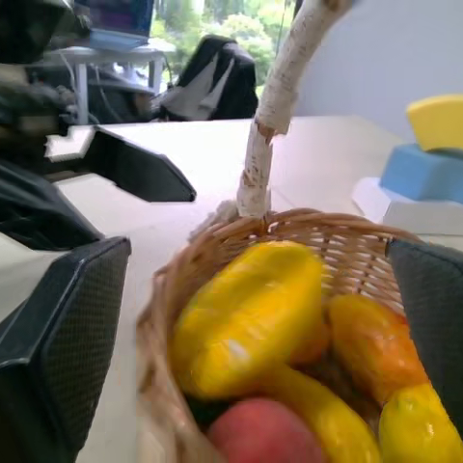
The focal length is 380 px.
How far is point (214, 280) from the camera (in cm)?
19.5
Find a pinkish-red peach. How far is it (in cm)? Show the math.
Pixel: (261, 434)
Edge pixels: (209, 430), (309, 430)
Apparent size = 309 − 209 = 100 px
Physical size ≈ 4.3 cm
Depth = focal length × physical size / apparent size = 380 × 4.3 / 100 = 16.3 cm
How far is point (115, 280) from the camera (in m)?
0.088
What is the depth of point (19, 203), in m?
0.131
